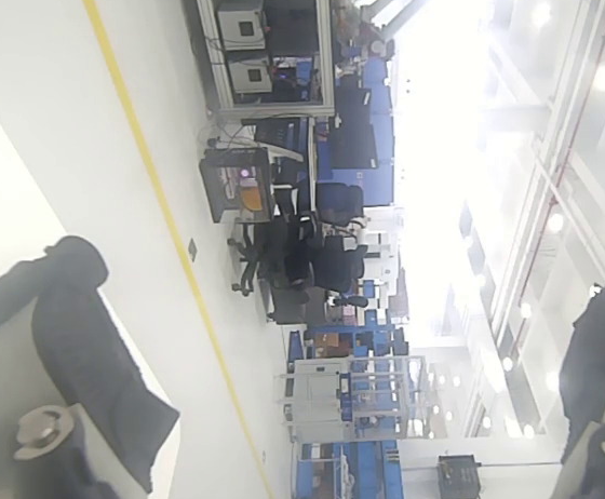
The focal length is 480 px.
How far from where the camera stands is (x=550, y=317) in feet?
24.644

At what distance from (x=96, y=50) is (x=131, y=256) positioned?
2.929 feet

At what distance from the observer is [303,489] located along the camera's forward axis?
19.877ft

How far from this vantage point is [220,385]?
3479 millimetres

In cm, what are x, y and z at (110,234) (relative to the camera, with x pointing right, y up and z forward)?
(-80.9, 5.1, 221.6)

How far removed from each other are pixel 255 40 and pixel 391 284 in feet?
10.415

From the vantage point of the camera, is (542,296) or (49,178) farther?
(542,296)

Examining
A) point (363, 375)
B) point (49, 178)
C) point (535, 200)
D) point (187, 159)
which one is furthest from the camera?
point (535, 200)

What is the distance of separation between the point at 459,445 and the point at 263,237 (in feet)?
15.966

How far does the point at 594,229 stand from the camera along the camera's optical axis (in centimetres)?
652.0

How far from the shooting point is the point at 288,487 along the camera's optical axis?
230.73 inches

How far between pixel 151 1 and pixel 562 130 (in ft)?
20.792

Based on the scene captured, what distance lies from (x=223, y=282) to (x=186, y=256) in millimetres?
709

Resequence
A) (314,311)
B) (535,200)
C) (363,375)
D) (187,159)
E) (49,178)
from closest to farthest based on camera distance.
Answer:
(49,178) < (187,159) < (314,311) < (363,375) < (535,200)

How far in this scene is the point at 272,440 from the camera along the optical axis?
512.1cm

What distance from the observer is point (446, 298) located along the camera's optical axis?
25.950 feet

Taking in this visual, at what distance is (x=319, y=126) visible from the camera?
3.605m

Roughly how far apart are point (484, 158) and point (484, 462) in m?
4.806

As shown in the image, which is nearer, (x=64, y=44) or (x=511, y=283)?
(x=64, y=44)

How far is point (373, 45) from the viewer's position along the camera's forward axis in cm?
355.2

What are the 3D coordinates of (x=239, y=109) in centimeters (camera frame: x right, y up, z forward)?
(-40.5, 96.1, 350.0)

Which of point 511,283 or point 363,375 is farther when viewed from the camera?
point 511,283

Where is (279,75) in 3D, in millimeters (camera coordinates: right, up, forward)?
(-125, 1198, 3462)
